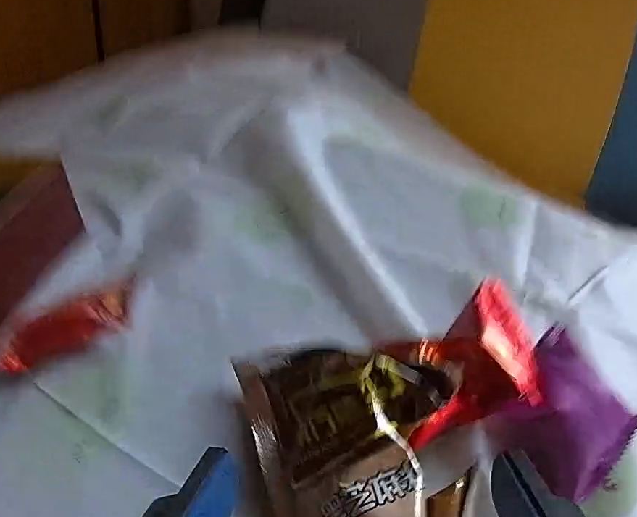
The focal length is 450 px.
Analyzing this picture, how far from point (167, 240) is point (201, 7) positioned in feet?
4.420

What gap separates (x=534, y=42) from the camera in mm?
649

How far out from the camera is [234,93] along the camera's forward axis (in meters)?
0.421

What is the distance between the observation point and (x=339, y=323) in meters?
0.206

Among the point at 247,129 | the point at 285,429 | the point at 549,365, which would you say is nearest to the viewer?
the point at 285,429

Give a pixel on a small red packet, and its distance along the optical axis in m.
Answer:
(66, 328), 0.184 m

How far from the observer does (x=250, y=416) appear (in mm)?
143

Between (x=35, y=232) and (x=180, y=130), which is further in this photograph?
(x=180, y=130)

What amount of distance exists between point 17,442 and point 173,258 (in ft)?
0.422

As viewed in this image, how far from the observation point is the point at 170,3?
119.9 cm

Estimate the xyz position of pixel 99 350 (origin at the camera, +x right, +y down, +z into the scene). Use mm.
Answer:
(-104, 39, 190)

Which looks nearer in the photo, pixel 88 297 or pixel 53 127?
pixel 88 297

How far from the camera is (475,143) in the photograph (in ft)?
2.541

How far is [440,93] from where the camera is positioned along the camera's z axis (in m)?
0.772

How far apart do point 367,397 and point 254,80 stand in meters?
0.416

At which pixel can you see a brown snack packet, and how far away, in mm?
[367,480], 112 mm

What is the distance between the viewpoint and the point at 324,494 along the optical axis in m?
0.115

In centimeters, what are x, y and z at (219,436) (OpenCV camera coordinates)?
(-4.0, 6.8, 16.0)

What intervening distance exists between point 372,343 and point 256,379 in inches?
2.59
